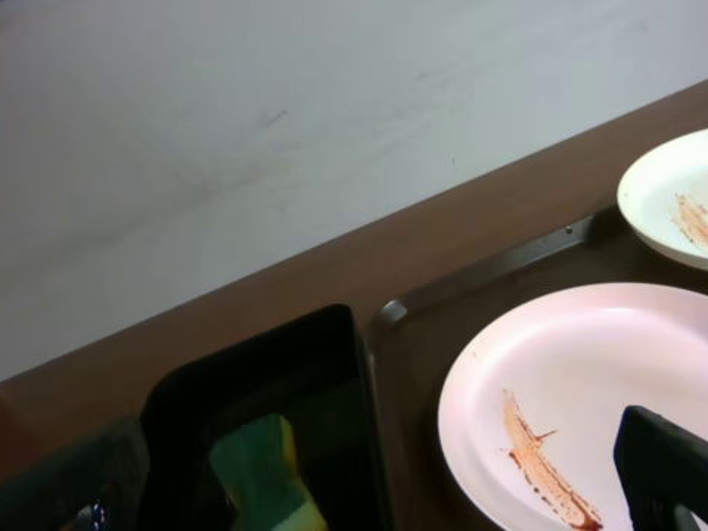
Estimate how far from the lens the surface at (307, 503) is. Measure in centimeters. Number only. 30.2
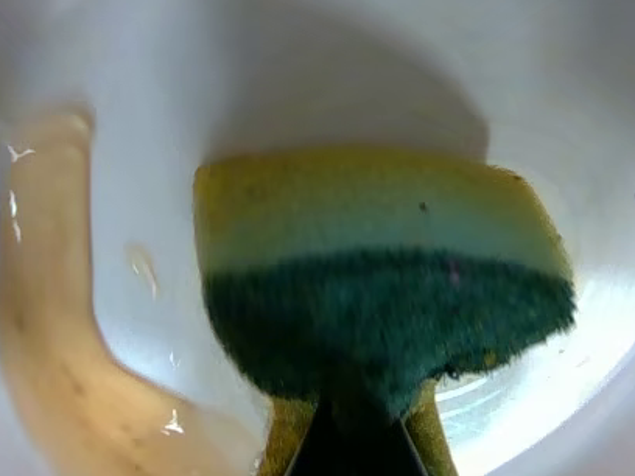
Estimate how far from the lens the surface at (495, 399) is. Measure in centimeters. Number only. 15.1
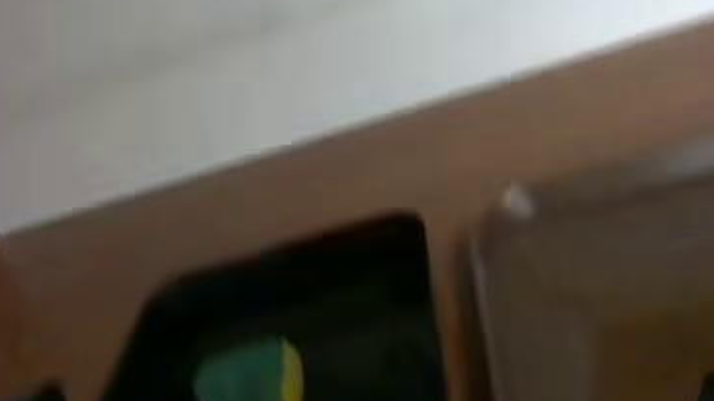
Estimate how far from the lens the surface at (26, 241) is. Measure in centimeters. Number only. 72.3
